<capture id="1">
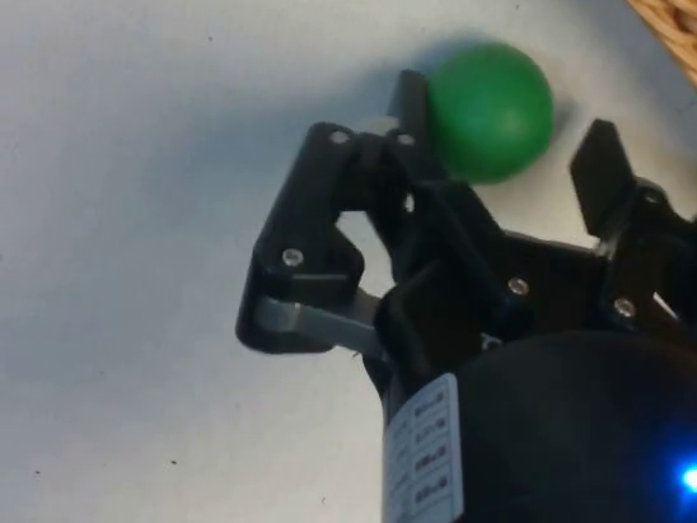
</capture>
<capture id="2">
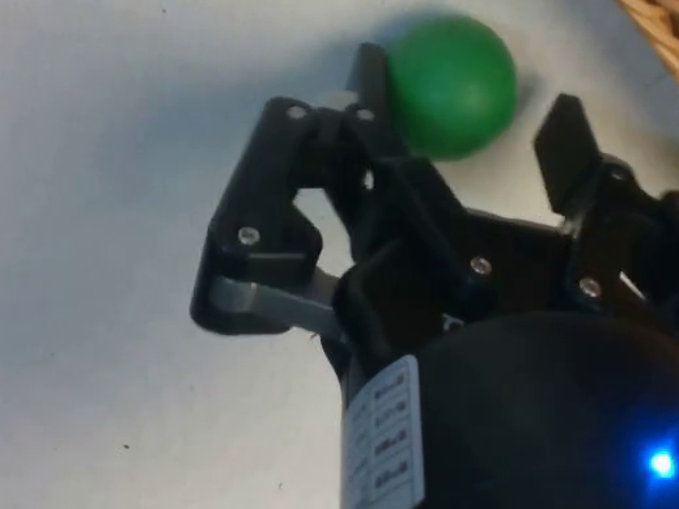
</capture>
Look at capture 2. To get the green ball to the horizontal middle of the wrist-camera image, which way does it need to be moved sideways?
Left.
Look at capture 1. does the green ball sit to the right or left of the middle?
Right.
